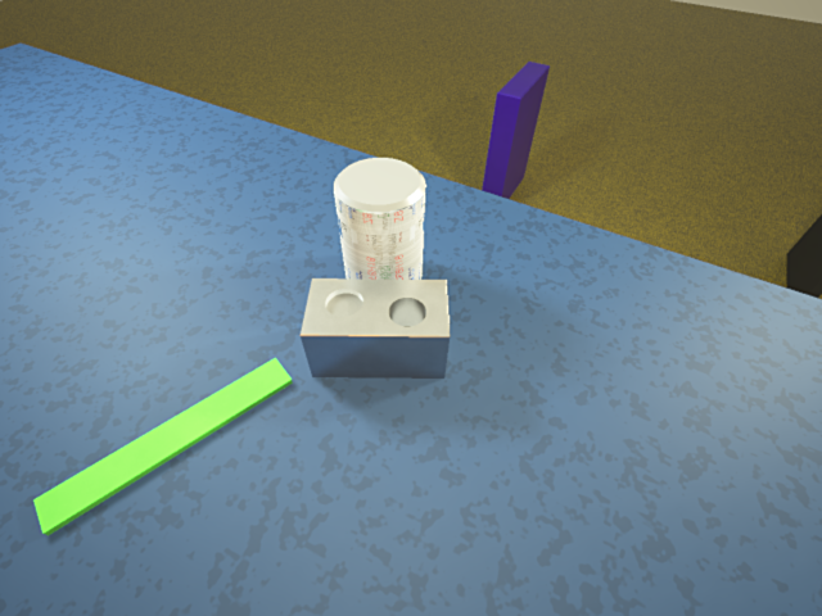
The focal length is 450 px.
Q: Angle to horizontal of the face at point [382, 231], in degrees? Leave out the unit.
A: 90
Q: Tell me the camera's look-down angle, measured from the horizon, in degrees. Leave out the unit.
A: 49
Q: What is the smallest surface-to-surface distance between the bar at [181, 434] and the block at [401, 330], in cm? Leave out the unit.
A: 1.6
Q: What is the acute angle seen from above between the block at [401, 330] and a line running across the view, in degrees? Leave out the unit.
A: 0
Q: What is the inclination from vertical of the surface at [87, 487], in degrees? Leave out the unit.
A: 90
